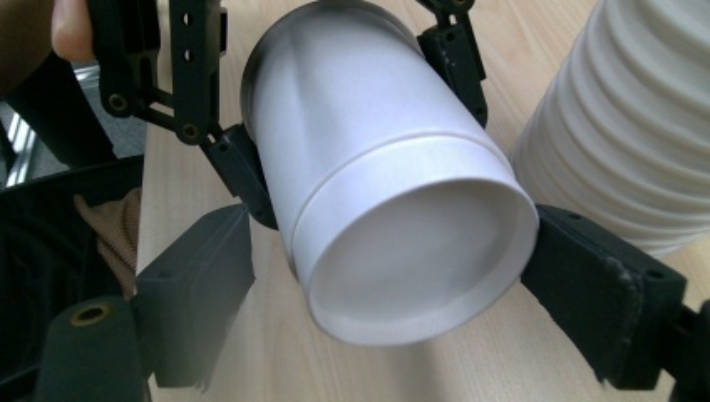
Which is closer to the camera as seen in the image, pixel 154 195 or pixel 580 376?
pixel 580 376

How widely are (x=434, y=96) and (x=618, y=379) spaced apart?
65 mm

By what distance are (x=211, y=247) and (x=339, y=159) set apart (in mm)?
30

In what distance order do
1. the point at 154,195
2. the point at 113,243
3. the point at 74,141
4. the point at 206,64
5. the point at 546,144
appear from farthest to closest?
the point at 74,141 > the point at 113,243 > the point at 154,195 > the point at 546,144 > the point at 206,64

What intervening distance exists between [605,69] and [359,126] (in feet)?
0.303

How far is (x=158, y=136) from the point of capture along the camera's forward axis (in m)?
0.222

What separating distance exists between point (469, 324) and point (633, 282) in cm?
10.8

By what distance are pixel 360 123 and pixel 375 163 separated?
1.8cm

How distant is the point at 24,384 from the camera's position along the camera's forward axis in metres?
0.212

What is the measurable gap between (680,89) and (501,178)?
72 mm

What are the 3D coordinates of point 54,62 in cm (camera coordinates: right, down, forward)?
(-26.7, -12.3, 32.2)

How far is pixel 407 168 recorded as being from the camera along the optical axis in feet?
0.208

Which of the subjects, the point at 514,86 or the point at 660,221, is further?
the point at 514,86

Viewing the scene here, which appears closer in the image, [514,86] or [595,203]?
[595,203]

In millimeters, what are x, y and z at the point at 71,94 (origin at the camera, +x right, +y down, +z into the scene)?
(-273, -102, 348)

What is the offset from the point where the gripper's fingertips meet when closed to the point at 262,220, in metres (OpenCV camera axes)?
(-0.042, 0.001, 0.018)

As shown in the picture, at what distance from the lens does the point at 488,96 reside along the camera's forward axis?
0.744 feet

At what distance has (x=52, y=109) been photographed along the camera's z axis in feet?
1.135

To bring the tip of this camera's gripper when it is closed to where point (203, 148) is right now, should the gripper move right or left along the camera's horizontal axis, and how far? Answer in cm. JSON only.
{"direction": "left", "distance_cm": 5.8}

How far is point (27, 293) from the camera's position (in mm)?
236

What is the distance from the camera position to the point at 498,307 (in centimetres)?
16.5

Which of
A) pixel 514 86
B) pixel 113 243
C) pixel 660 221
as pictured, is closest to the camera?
pixel 660 221

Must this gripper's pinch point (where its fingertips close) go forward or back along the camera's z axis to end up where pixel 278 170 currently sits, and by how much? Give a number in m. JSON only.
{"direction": "back", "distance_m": 0.019}

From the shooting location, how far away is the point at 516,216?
76mm

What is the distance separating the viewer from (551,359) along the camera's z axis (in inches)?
6.09

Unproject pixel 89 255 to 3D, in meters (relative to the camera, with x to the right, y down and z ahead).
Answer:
(-0.191, 0.040, 0.261)

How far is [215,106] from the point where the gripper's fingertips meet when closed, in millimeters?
65
